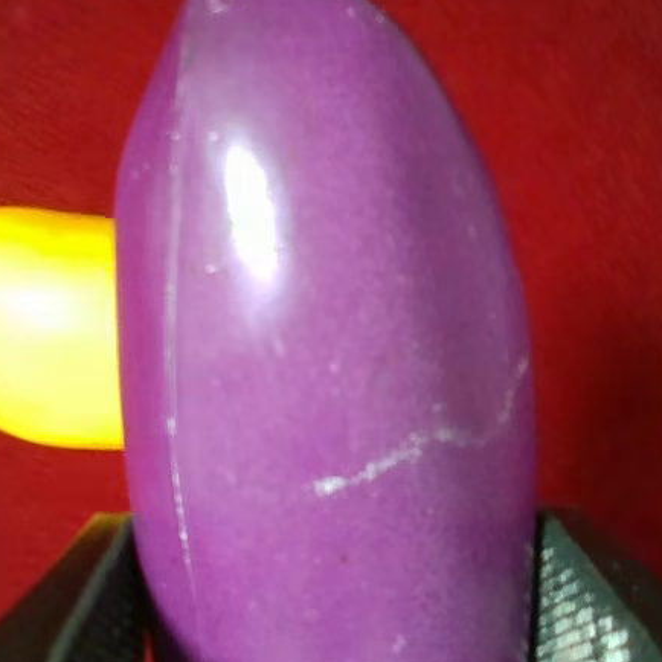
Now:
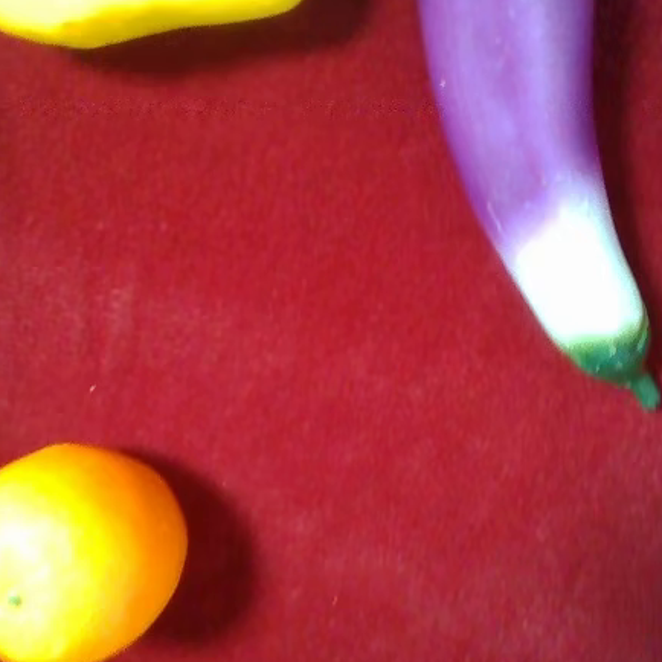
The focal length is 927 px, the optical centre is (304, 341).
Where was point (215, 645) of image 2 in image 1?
out of view
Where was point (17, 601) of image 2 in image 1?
out of view
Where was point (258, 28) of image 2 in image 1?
hidden
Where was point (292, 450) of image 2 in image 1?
out of view
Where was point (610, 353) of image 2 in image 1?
out of view
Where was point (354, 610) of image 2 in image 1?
out of view
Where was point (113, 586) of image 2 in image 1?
out of view
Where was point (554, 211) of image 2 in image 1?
out of view
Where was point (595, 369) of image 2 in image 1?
out of view
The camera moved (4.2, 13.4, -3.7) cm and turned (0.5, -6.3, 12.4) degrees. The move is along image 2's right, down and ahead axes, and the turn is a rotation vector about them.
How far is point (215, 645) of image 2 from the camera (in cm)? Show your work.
Same point in image 1: out of view, so can't triangulate
Estimated depth ~ 36.2 cm
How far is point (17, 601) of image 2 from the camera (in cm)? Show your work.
Same point in image 1: out of view, so can't triangulate
Estimated depth ~ 28.9 cm
